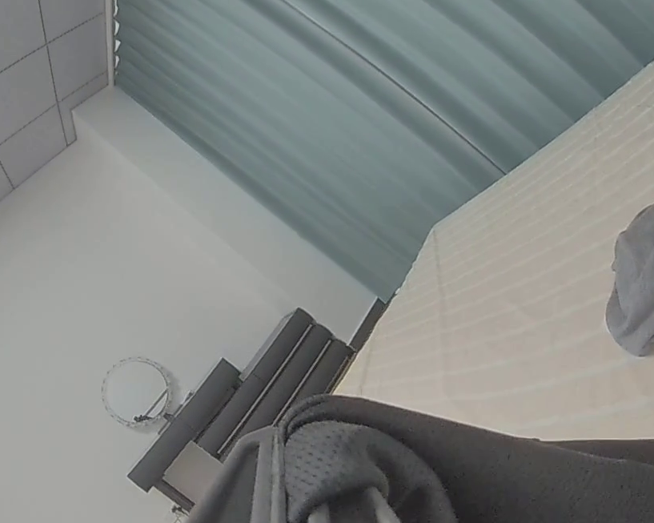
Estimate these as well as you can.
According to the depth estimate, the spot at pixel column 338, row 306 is 3.21 metres from the camera.
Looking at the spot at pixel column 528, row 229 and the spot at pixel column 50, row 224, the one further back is the spot at pixel column 50, row 224.
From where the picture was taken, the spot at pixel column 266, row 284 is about 3.10 metres away.
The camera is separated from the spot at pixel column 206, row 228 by 3.00 metres.
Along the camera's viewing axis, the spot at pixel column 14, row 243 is 2.69 metres out.
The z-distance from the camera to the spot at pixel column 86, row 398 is 2.62 metres.
